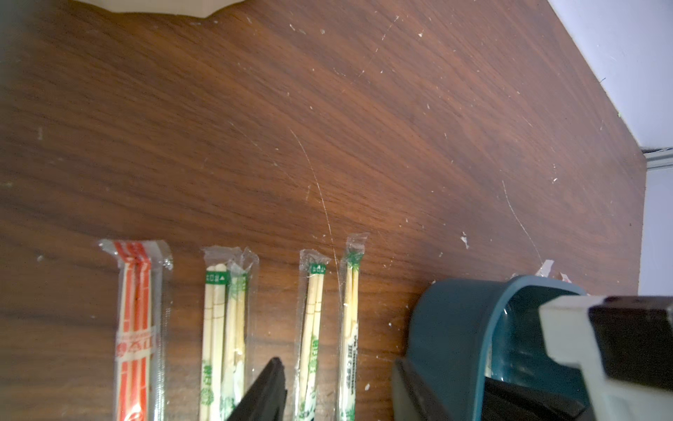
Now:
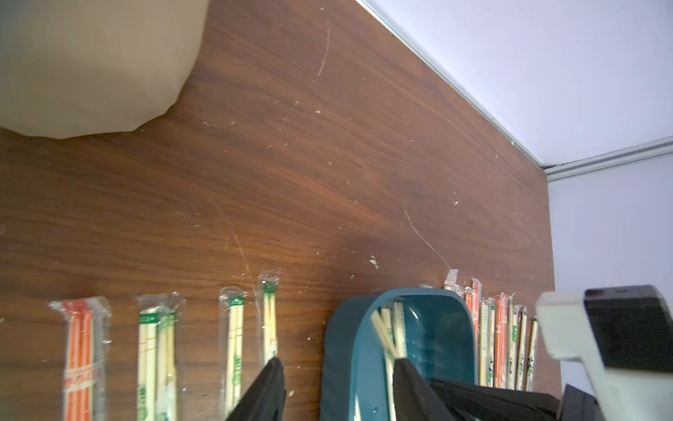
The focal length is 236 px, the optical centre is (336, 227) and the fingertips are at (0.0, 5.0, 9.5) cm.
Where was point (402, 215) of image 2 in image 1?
[499, 186]
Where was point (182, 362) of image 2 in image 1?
[252, 338]
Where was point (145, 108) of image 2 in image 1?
out of view
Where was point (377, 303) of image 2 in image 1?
[510, 292]
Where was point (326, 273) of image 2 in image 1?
[413, 246]
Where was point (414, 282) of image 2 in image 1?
[504, 270]
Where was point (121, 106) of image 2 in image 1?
out of view
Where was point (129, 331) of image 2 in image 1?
[194, 291]
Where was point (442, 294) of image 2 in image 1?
[565, 289]
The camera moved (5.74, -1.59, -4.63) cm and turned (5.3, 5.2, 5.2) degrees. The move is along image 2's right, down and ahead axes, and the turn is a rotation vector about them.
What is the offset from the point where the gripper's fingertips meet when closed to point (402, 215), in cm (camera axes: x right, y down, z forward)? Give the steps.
In image 1: (499, 186)
Lens distortion: small
Without the rotation = (499, 186) rotated by (-5.3, -5.2, -5.2) degrees = (464, 197)
Shift in x = 464 − 402 = 62 px
Pixels from centre = 464 − 336 = 128 px
Depth = (focal length × move right − pixels from centre × move ahead) ÷ shift = (236 × 5.74 − 128 × (-4.63)) ÷ 62 = (1354.64 − (-592.64)) ÷ 62 = 1947.28 ÷ 62 = 31.4 cm
Right of the camera ≈ 8.7 cm
Down from the camera ≈ -1.4 cm
From the fingertips = (right, down, depth) − fingertips = (8.7, -1.4, 31.4) − (0.0, 5.0, 9.5) = (8.7, -6.4, 21.9) cm
Between the fingers? no
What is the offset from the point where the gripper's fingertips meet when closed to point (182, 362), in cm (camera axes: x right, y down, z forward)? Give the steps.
In image 1: (252, 338)
Lens distortion: small
Without the rotation = (252, 338) rotated by (-5.3, -5.2, -5.2) degrees = (234, 380)
Shift in x = 234 − 182 = 52 px
Pixels from centre = 234 − 336 = -102 px
Depth = (focal length × move right − pixels from centre × move ahead) ÷ shift = (236 × 5.74 − (-102) × (-4.63)) ÷ 52 = (1354.64 − 472.26) ÷ 52 = 882.38 ÷ 52 = 17.0 cm
Right of the camera ≈ -11.2 cm
Down from the camera ≈ 9.1 cm
From the fingertips = (right, down, depth) − fingertips = (-11.2, 9.1, 17.0) − (0.0, 5.0, 9.5) = (-11.2, 4.1, 7.5) cm
Between the fingers? no
